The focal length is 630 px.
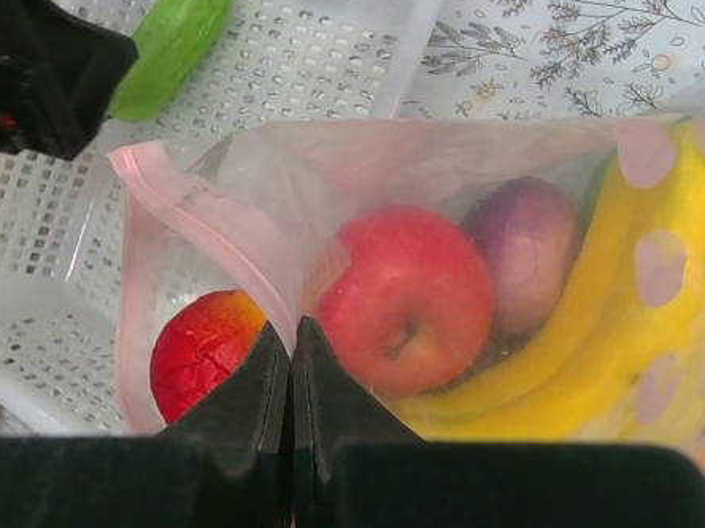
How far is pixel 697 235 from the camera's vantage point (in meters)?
0.239

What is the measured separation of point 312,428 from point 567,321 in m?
0.190

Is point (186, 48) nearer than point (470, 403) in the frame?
No

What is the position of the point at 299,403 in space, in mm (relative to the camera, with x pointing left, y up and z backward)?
(8, -21, -94)

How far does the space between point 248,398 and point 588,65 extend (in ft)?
1.137

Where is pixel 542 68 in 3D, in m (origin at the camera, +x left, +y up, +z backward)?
(-0.113, 0.117, -0.380)

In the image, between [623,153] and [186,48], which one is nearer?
[623,153]

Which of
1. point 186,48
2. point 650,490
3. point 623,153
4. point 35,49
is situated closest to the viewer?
point 650,490

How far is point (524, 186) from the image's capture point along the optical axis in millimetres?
271

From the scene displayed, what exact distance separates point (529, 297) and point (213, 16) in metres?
0.281

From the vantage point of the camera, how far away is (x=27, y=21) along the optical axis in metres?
0.234

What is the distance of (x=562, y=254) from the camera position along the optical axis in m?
0.259

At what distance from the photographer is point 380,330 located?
9.57 inches

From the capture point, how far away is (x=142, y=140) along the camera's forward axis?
0.451 metres

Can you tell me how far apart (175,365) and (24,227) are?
0.932ft

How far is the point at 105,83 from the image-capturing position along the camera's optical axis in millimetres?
301

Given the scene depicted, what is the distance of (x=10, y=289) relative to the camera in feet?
1.467

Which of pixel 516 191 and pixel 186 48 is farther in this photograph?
pixel 186 48

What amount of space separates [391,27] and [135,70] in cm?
17.1

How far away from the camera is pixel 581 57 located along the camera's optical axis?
0.374 m

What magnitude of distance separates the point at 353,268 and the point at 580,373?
95mm

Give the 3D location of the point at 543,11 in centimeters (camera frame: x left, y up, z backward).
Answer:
(-11.4, 15.2, -38.0)

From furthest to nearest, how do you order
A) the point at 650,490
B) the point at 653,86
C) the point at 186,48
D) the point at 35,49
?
1. the point at 186,48
2. the point at 653,86
3. the point at 35,49
4. the point at 650,490
